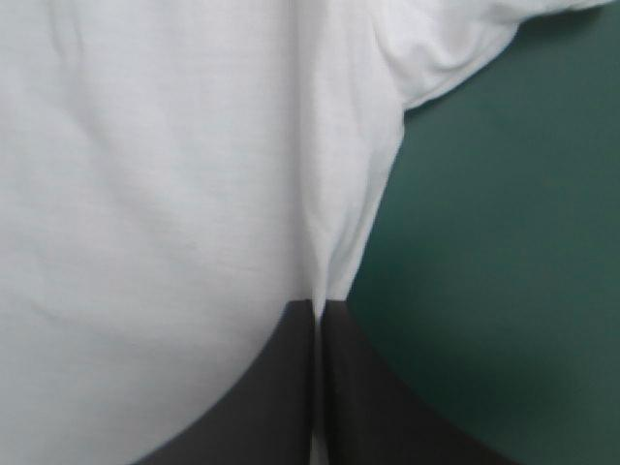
please estimate depth for the point at (347, 62)
(in m) Number only. 0.129
What's the distance to the point at (286, 315) from the camera position? (in m) Number only. 0.108
Tell me the distance between the point at (80, 298) and the point at (286, 315). (in m) Number only. 0.073
how far away is the point at (364, 329) from the point at (552, 156)
(in m) Number only. 0.072
